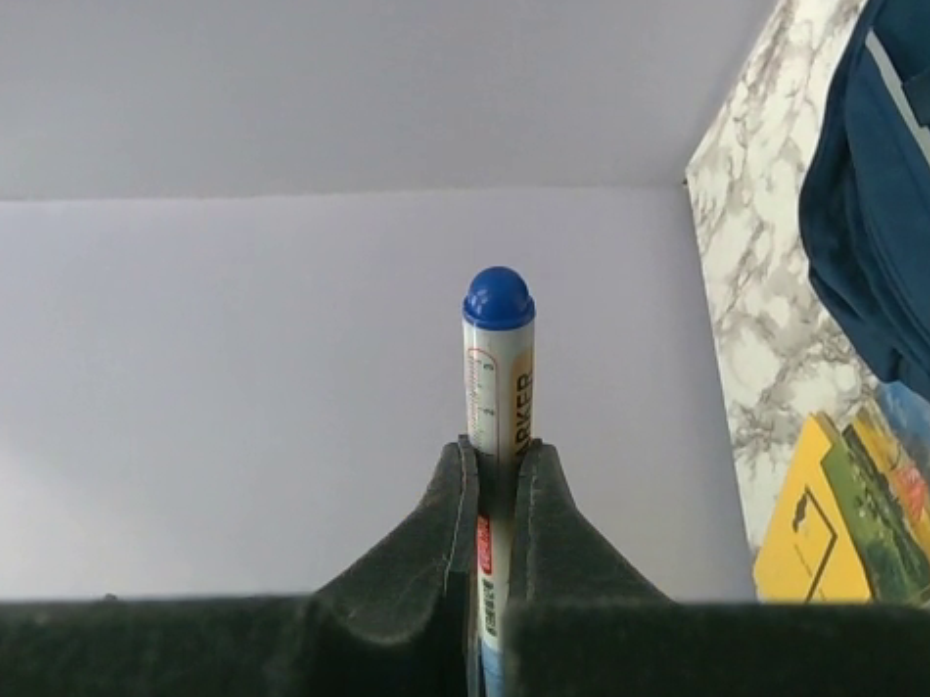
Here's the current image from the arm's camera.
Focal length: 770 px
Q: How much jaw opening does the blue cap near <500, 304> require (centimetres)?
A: Around 1.1cm across.
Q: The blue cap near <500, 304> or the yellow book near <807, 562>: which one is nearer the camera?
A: The blue cap, it seems.
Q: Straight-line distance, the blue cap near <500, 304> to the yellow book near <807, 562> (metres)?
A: The distance is about 0.625m.
